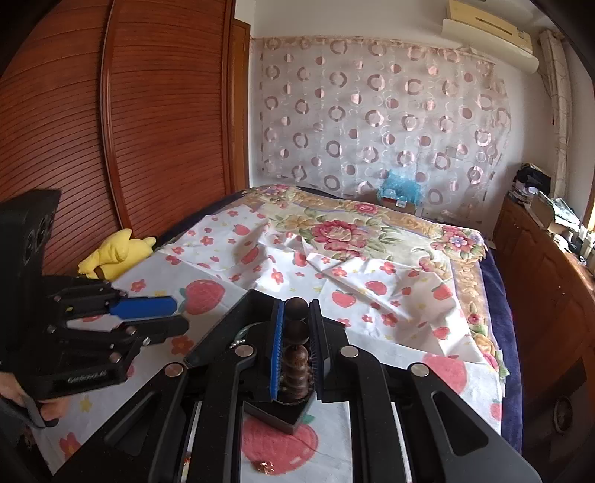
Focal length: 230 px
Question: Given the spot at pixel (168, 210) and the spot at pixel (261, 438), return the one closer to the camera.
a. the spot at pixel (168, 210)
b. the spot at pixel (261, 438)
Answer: b

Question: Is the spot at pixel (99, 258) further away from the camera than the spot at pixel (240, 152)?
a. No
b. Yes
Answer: a

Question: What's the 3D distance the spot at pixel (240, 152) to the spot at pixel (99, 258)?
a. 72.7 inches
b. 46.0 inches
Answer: a

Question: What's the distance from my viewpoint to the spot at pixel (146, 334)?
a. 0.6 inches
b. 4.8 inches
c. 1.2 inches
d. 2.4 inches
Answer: b

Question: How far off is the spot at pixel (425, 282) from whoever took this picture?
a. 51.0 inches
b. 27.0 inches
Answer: b

